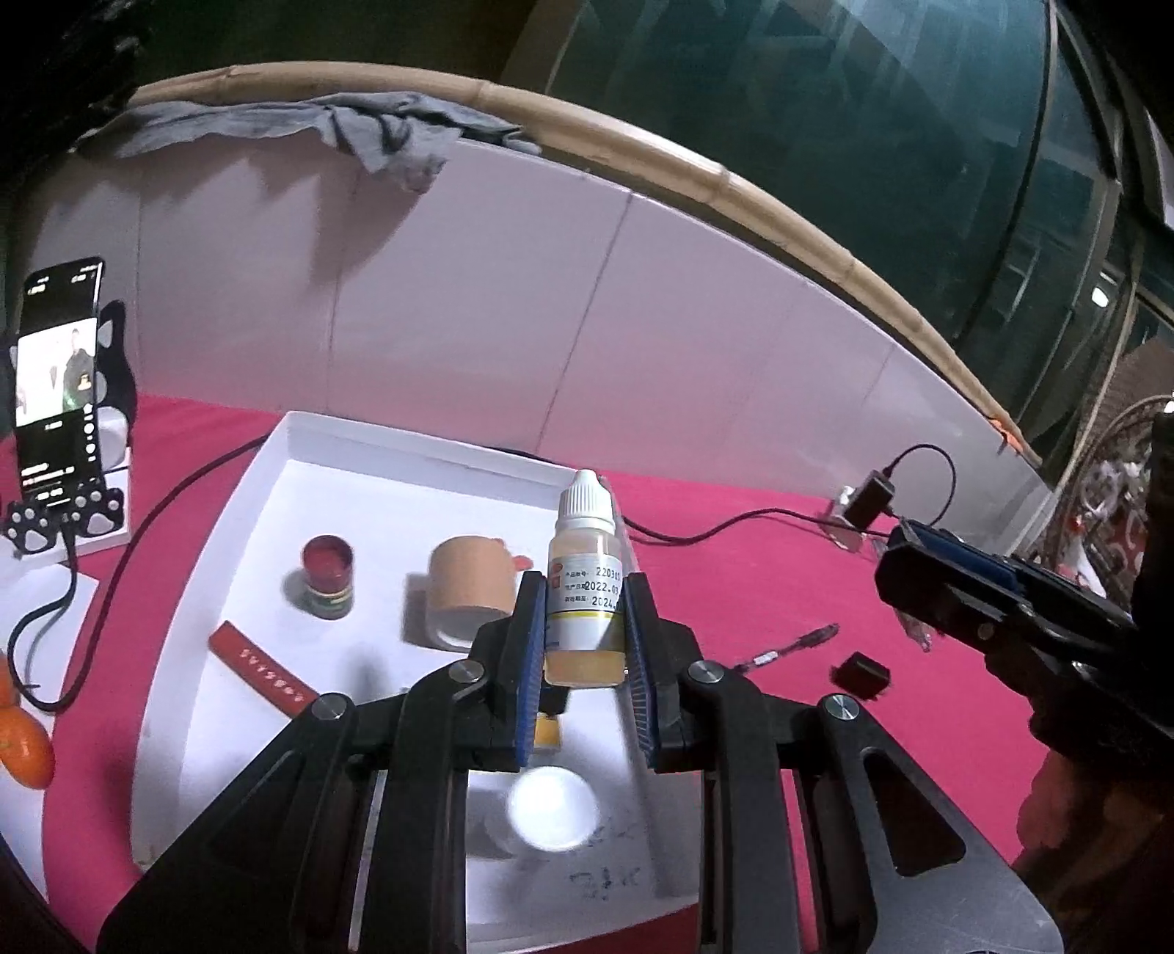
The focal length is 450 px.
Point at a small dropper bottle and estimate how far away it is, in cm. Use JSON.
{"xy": [585, 580], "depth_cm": 10.9}
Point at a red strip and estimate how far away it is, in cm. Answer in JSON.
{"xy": [265, 672], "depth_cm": 16.4}
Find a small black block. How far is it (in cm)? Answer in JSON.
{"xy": [861, 674], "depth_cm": 29.8}
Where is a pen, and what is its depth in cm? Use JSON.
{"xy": [800, 643], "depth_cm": 33.1}
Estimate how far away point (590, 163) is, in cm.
29.8
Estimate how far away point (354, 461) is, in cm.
30.5
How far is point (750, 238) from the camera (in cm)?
37.4
